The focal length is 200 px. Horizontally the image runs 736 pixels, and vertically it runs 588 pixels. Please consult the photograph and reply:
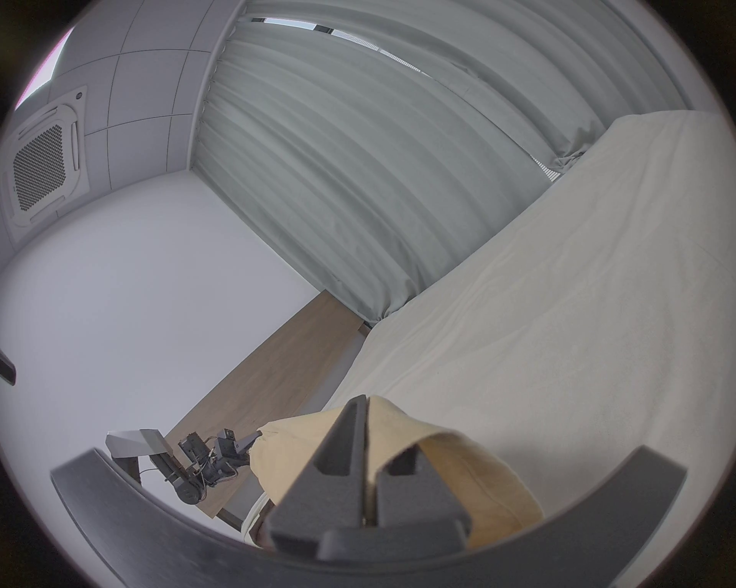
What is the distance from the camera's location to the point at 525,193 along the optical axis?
707 millimetres

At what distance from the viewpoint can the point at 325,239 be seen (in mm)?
1316

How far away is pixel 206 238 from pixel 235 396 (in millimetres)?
1197

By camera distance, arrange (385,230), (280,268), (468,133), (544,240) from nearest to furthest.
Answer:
1. (544,240)
2. (468,133)
3. (385,230)
4. (280,268)

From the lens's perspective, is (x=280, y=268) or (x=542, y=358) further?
(x=280, y=268)

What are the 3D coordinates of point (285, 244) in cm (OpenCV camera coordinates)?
(-62.6, -38.7, 142.9)

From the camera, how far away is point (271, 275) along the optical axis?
1.40 meters

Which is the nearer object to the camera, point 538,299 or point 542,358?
point 542,358

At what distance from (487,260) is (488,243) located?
19.4 centimetres

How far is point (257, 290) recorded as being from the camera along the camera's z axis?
4.191 ft

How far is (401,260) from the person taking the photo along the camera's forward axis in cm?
116.0

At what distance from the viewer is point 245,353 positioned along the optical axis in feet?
3.31

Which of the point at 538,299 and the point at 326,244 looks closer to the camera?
the point at 538,299

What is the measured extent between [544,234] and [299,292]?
1.47m

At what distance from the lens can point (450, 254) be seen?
103.1cm

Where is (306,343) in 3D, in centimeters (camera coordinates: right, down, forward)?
(-37.4, 29.9, 118.2)

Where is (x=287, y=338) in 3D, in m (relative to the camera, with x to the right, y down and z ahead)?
(-0.480, 0.262, 1.134)

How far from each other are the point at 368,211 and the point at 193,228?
140.4 cm

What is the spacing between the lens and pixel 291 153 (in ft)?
3.42

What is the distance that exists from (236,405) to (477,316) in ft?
3.58

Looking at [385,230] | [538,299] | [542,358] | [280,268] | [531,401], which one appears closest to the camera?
[531,401]

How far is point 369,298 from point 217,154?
1811mm

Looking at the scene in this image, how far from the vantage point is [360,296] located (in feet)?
4.69
